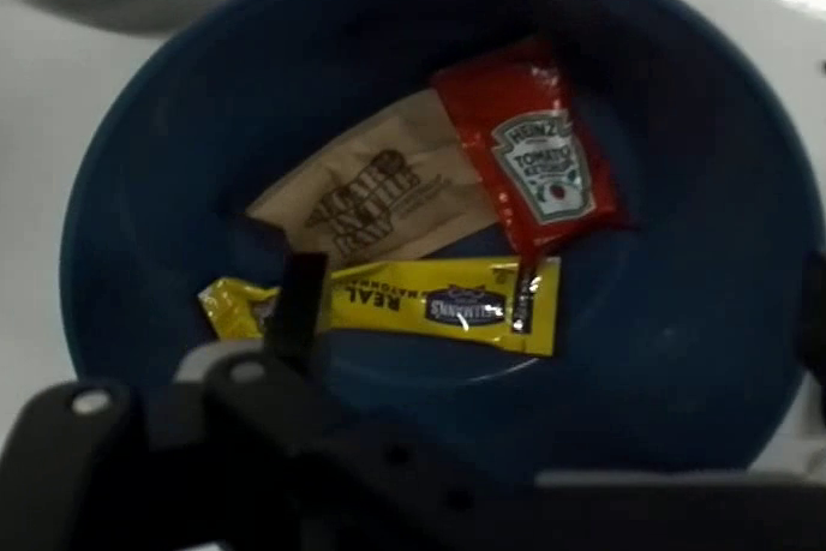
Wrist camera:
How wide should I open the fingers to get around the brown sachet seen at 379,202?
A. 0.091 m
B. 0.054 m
B
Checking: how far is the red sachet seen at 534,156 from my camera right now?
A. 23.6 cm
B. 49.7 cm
A
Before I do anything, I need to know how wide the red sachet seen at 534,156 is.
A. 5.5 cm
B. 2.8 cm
B
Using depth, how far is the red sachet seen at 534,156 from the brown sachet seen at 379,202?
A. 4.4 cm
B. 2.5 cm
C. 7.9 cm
A
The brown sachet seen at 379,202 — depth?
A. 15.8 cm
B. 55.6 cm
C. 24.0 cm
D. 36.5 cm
C
